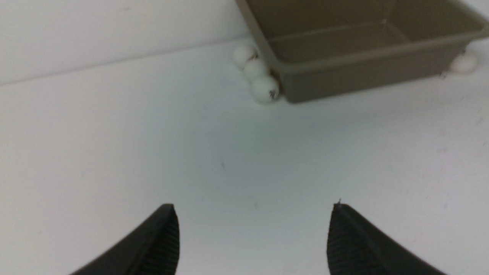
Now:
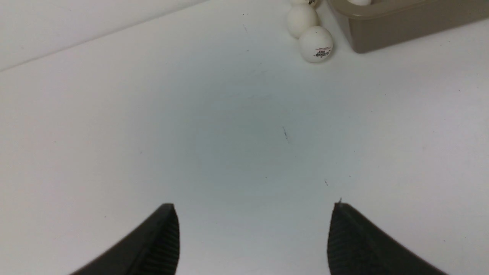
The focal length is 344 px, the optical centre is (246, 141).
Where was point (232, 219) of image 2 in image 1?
hidden
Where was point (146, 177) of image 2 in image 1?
[75, 206]
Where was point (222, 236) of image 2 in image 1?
hidden
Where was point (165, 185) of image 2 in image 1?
[94, 214]
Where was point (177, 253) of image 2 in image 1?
on the gripper
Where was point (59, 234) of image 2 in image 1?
out of view
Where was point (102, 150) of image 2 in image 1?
[35, 178]
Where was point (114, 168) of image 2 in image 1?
[43, 195]
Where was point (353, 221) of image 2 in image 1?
on the gripper
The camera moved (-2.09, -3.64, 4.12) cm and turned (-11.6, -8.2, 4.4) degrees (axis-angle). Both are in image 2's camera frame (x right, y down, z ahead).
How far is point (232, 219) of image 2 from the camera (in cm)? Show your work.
In image 1: hidden, so can't triangulate
Depth by eye ≈ 33.7 cm
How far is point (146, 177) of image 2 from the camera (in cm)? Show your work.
In image 1: (75, 206)
Lens distortion: small
With the camera's turn undone = (75, 206) rotated by (11.6, 8.2, -4.4) degrees = (138, 144)
Parallax in y = 144 - 177 = -33 px
Pixels from centre = 144 - 141 = 3 px
Depth = (focal length × move down - pixels from centre × move ahead) / parallax = (344 × (-3.64) - 3 × 4.12) / (-33) = (-1252.16 - 12.36) / (-33) = -1264.52 / (-33) = 38.3 cm
